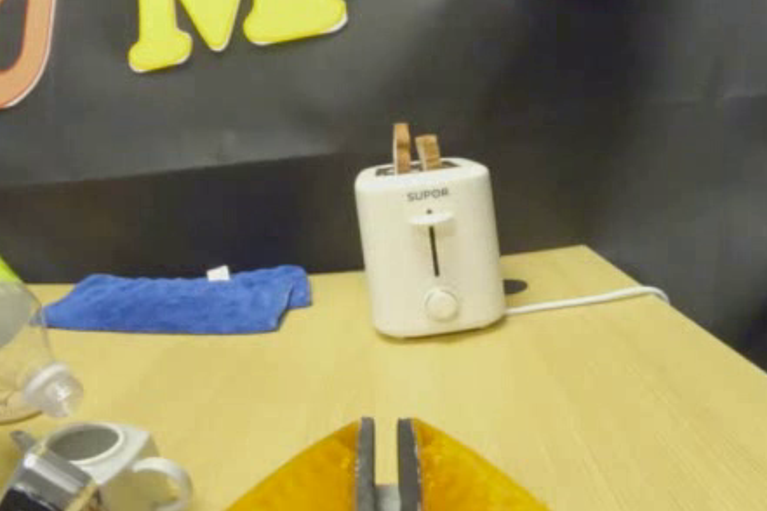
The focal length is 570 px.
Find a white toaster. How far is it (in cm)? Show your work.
Position in the image: (425, 207)
Edge pixels: (362, 255), (497, 238)
Size in the image = √((497 − 362)² + (255 − 238)²) = 136 px
Actual size ≈ 12.4 cm
Depth = focal length × actual size / size in the image = 570 × 12.4 / 136 = 52.0 cm
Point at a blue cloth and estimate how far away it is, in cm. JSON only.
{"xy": [115, 303], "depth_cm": 68.0}
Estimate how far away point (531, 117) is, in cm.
71.3
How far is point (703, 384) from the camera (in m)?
0.329
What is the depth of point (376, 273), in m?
0.527
